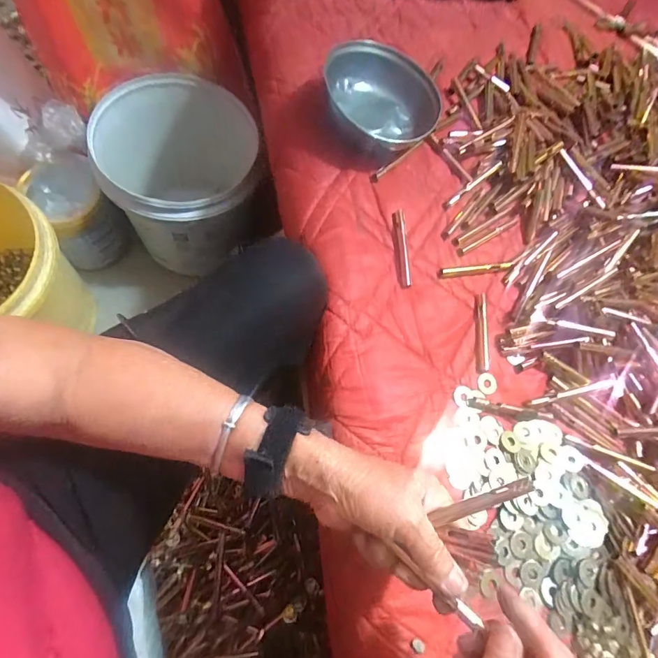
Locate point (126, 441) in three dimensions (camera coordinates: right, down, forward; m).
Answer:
(-0.146, 0.081, 0.291)

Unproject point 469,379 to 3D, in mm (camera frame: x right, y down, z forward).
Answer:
(144, 52, 415)

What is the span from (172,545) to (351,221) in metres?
0.517

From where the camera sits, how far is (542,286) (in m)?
0.463

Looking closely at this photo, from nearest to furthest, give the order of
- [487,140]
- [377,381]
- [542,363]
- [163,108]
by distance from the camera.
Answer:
[377,381] → [542,363] → [487,140] → [163,108]

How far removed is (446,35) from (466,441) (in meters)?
0.602

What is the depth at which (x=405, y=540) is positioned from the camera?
10.13 inches

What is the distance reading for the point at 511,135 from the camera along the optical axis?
1.638 ft

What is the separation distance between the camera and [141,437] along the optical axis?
0.939 ft

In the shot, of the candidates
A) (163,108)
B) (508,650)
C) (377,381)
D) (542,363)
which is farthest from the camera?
(163,108)

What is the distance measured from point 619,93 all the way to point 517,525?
0.611 meters

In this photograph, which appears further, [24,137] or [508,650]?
[24,137]

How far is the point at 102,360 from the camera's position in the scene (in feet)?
0.923

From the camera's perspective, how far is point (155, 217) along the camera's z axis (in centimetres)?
64.1

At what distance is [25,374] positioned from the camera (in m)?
0.251

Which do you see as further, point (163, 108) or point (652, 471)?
point (163, 108)

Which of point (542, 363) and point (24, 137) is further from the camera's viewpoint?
point (24, 137)

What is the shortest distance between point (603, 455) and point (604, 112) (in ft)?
1.534

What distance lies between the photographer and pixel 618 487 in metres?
0.398

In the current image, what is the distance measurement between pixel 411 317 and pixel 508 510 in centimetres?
20.2

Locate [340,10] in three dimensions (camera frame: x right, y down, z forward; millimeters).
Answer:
(15, -420, 532)

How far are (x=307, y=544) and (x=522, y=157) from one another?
24.28 inches

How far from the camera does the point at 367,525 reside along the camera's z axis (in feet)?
0.864
